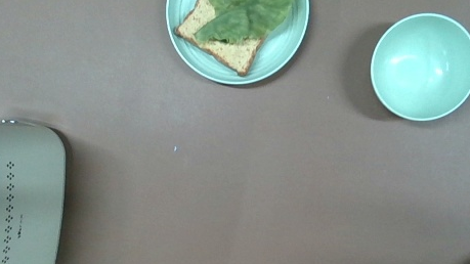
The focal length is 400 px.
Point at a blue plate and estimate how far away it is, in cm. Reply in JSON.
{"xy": [282, 43], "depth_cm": 55.8}
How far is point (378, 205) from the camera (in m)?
0.583
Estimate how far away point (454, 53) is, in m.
0.521
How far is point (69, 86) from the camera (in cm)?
59.8
